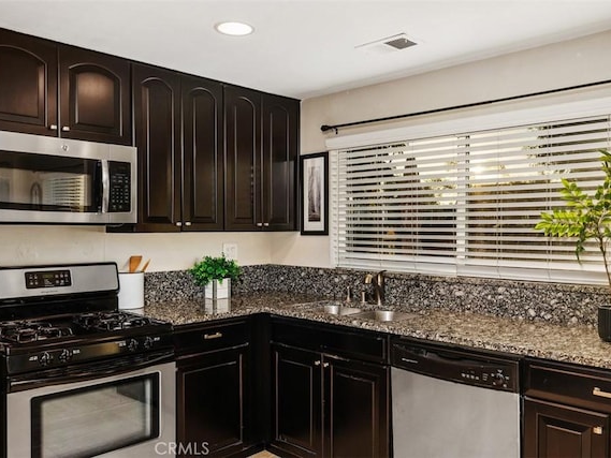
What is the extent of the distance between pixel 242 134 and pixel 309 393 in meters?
1.68

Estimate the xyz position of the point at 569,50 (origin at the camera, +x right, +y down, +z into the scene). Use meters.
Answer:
(1.30, -0.88, 2.73)

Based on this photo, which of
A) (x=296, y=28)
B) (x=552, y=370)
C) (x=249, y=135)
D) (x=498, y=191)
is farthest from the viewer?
(x=249, y=135)

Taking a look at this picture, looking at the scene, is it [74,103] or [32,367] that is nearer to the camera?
[32,367]

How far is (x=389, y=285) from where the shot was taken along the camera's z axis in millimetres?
3423

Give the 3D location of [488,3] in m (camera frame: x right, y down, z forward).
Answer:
(0.75, -0.93, 2.28)

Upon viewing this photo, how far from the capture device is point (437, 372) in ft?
8.20

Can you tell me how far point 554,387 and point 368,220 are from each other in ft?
5.62

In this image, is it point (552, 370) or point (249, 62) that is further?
point (249, 62)

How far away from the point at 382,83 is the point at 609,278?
1841 millimetres

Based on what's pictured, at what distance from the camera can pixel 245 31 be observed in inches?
101

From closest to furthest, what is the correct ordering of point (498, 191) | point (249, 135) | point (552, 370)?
point (552, 370) < point (498, 191) < point (249, 135)

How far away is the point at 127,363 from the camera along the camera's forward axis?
2.60m

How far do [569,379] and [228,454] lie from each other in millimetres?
1920

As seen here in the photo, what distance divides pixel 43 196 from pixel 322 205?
72.1 inches

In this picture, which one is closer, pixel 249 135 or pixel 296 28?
pixel 296 28

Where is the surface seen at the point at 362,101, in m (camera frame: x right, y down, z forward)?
(0.37, -0.84, 3.63)

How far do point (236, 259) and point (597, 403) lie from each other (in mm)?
2548

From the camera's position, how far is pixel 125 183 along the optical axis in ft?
9.61

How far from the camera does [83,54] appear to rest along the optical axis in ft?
9.27

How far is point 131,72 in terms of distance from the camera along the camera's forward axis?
3.03m

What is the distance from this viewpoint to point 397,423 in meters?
2.66

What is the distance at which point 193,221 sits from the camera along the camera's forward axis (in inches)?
131
